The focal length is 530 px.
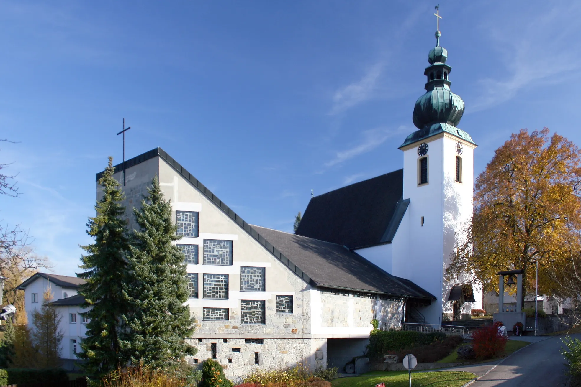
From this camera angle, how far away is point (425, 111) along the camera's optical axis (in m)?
35.2

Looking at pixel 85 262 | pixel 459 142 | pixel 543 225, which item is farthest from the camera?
pixel 459 142

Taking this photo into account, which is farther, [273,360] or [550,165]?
[550,165]

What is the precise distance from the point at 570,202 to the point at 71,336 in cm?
3155

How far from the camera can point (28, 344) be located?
30.7 meters

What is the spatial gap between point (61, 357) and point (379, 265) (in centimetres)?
2234

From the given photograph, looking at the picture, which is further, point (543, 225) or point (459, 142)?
point (459, 142)

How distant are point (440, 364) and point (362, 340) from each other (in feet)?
20.4

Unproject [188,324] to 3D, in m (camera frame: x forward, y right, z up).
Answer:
(20.27, -3.88, -4.99)

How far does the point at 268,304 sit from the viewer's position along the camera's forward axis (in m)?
23.2

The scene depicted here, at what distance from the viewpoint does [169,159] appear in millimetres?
22734

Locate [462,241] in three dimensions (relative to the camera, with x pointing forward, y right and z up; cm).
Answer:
(3347, 1085, -305)

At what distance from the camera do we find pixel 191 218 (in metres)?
22.8

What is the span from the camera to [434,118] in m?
35.0

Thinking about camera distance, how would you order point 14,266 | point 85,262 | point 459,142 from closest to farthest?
1. point 14,266
2. point 85,262
3. point 459,142

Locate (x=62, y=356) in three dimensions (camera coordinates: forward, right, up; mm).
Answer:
(36156, -15525, -11121)

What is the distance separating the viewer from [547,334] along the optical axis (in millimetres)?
26141

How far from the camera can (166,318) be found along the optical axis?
19.3 meters

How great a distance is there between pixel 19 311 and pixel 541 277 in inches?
1207

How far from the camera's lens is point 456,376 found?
17.4 m

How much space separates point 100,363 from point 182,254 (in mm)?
4934

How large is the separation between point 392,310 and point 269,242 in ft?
28.5

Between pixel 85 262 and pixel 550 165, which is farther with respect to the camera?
pixel 550 165
